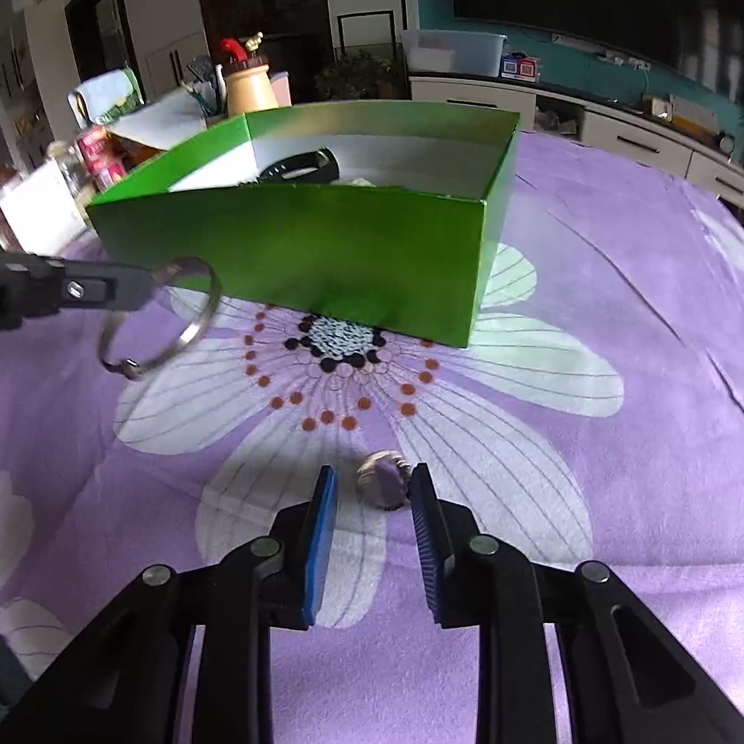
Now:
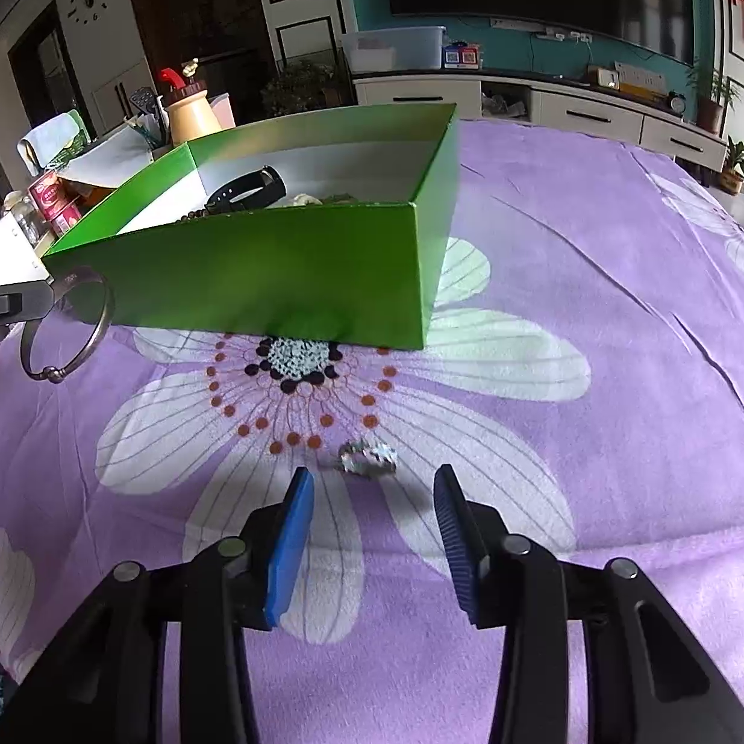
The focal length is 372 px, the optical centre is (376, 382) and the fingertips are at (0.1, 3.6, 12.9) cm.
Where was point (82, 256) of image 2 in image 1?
[125, 211]
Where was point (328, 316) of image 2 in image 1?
[375, 302]
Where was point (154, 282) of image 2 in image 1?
[201, 244]
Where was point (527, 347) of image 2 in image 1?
[566, 360]
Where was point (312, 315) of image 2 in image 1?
[358, 299]
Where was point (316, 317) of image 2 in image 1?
[363, 301]
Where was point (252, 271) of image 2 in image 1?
[301, 247]
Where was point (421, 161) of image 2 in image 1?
[487, 164]
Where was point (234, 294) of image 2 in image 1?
[280, 267]
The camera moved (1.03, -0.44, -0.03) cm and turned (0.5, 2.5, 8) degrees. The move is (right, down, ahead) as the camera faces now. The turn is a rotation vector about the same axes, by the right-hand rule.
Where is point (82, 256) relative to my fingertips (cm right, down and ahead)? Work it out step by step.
Same point in image 1: (125, 211)
Lens distortion: too large to triangulate
Depth ≈ 16.6 cm
Right of the camera ≈ -18.1 cm
Down from the camera ≈ -7.7 cm
Offset = (right, down, depth) − fingertips = (-18.1, -7.7, 16.6) − (0.1, 3.6, 12.9) = (-18.2, -11.3, 3.7) cm
Is that point where the fingertips would close? no
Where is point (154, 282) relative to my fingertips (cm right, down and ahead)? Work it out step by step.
Same point in image 1: (201, 244)
Lens distortion: too large to triangulate
Depth ≈ 17.2 cm
Right of the camera ≈ -12.1 cm
Down from the camera ≈ -5.4 cm
Offset = (right, down, depth) − fingertips = (-12.1, -5.4, 17.2) − (0.1, 3.6, 12.9) = (-12.2, -9.0, 4.3) cm
Is that point where the fingertips would close? no
